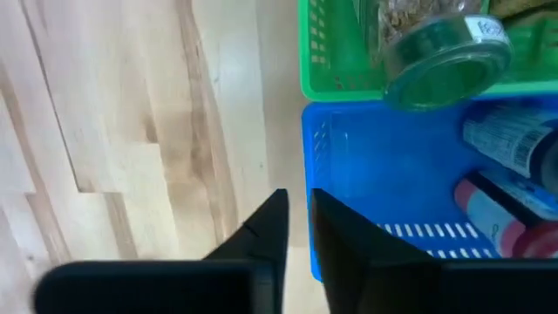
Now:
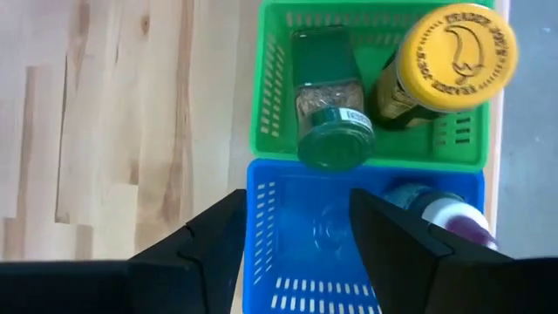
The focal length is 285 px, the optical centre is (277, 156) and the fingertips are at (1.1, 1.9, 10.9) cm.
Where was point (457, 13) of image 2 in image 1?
out of view
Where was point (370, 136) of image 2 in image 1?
[506, 58]
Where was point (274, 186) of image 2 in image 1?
[324, 128]
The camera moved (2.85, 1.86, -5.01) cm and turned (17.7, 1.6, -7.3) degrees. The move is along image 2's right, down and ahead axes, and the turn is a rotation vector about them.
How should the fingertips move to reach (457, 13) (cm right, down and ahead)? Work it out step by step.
Match in image 1: out of view, so can't triangulate
Depth by eye ~ 12.9 cm
Right of the camera ~ 8.3 cm
Down from the camera ~ -6.5 cm
Offset = (right, down, depth) - fingertips = (8.3, -6.5, 12.9) - (1.1, 1.9, 10.9) = (7.2, -8.4, 2.0) cm
Is that point where the fingertips would close? no
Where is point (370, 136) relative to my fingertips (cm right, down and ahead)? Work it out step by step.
Match in image 1: (506, 58)
Lens distortion: small
Without the rotation = (506, 58) rotated by (-17.7, -1.6, 7.3) degrees = (489, 178)
Parallax in x = 489 - 370 = 119 px
Pixels from centre = 489 - 277 = 212 px
Depth = (focal length * move right - pixels from centre * move ahead) / parallax = (285 * 2.85 - 212 * (-5.01)) / 119 = (812.25 - (-1062.12)) / 119 = 1874.37 / 119 = 15.8 cm
Right of the camera = (x - centre x) * depth / focal length = (370 - 277) * 15.8 / 285 = 5.2 cm
Down from the camera = (y - centre y) * depth / focal length = (136 - 156) * 15.8 / 285 = -1.1 cm
Offset = (right, down, depth) - fingertips = (5.2, -1.1, 15.8) - (1.1, 1.9, 10.9) = (4.1, -3.0, 4.9) cm
Is that point where the fingertips would close? no
